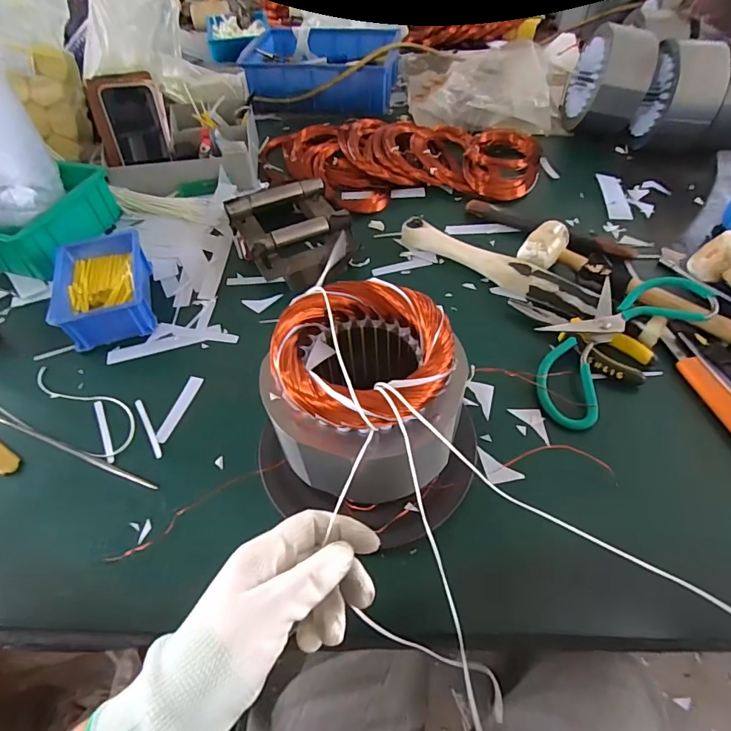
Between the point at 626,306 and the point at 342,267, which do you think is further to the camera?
the point at 342,267

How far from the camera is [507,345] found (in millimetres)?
498

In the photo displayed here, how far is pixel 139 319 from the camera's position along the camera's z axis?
51.9 centimetres

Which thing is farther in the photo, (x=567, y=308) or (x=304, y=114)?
(x=304, y=114)

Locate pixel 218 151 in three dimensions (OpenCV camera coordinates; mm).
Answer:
(-224, -326, 684)

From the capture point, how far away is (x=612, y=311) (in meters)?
0.479

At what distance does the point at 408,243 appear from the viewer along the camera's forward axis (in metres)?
0.610

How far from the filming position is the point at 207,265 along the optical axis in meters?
0.611

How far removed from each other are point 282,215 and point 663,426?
22.18 inches

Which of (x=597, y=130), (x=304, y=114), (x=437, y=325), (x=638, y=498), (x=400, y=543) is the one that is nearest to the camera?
(x=437, y=325)

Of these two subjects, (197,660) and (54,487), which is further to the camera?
(54,487)

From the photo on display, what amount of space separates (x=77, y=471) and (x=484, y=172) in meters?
0.674

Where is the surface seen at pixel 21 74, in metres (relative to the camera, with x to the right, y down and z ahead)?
(-0.524, -0.443, 0.683)

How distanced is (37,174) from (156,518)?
19.60 inches

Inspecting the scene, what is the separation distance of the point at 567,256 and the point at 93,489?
0.577 metres

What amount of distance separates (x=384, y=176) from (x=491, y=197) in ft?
0.560

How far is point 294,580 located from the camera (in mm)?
249

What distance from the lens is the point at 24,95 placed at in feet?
2.254

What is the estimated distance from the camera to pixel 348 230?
1.939ft

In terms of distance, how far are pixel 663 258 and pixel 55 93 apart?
0.947 m

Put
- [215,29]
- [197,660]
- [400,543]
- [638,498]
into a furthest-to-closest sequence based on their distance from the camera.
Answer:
[215,29], [638,498], [400,543], [197,660]

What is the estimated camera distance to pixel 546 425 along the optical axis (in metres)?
0.431

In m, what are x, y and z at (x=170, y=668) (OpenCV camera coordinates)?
(-0.099, 0.154, 0.228)
